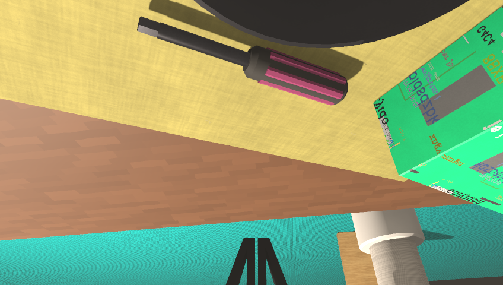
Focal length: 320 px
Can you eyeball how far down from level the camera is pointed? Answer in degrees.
35

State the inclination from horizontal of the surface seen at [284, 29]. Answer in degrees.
88

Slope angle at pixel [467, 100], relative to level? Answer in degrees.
90

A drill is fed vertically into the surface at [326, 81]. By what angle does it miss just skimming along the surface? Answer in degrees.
37

